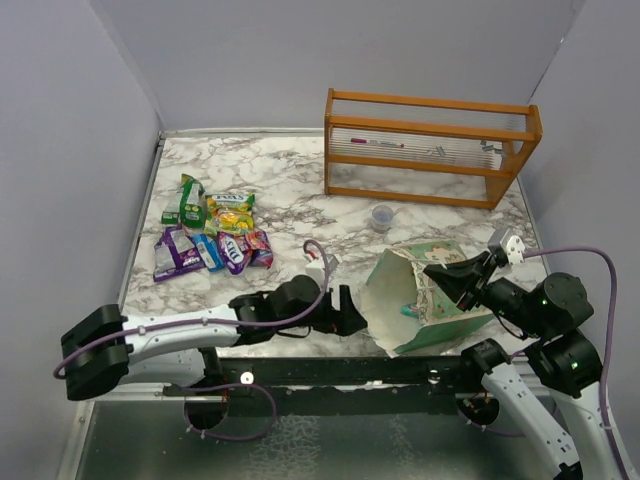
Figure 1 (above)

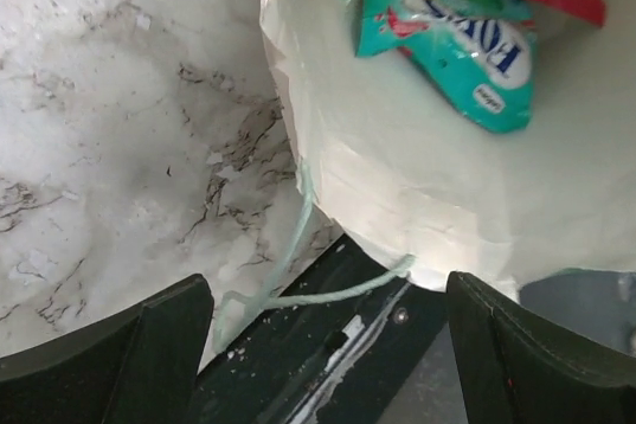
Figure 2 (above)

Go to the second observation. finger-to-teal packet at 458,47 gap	181 mm
